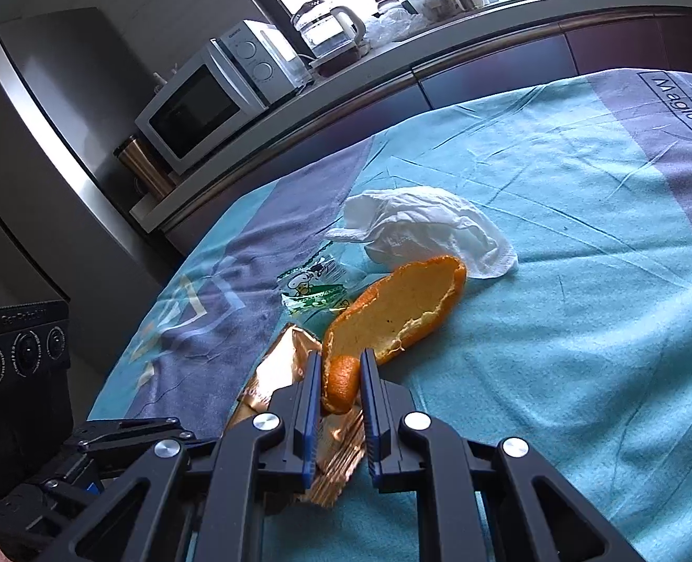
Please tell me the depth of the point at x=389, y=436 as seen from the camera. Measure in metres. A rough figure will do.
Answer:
~0.07 m
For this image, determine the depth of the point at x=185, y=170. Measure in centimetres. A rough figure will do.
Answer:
~84 cm
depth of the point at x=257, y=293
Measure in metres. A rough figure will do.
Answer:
~0.26 m
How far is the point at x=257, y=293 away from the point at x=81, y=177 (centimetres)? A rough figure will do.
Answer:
~75 cm
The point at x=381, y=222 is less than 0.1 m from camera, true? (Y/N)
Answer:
N
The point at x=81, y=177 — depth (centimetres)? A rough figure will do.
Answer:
~59 cm
